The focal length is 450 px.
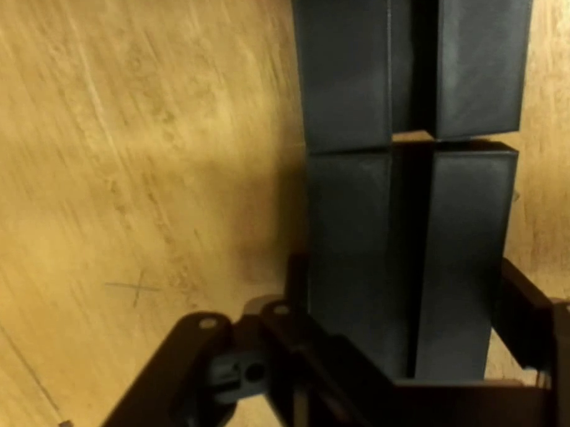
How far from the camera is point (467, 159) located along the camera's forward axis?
0.125m

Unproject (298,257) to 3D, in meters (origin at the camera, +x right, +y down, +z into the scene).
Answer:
(0.005, 0.015, 0.159)

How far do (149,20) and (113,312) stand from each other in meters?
0.104

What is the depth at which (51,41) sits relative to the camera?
0.135 meters

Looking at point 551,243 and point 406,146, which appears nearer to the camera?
point 406,146

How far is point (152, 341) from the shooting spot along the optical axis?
180 mm

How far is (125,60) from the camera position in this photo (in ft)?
0.450

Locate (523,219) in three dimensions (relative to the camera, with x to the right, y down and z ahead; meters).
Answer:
(0.086, 0.002, 0.159)

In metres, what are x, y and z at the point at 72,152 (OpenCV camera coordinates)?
(-0.067, -0.019, 0.149)

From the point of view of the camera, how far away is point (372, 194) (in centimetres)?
13.0

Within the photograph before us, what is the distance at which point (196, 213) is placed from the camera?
158mm

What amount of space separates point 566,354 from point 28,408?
20.0 cm

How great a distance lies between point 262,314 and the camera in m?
0.120

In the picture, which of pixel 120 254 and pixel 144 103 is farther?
pixel 120 254

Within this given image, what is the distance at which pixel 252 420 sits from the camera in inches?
7.82

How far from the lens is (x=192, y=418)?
0.091 meters

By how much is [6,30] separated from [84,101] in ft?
0.086

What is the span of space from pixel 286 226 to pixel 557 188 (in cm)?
9.6

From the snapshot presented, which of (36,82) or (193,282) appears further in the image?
(193,282)

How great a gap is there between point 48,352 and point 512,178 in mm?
177

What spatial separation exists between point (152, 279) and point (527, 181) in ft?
0.451
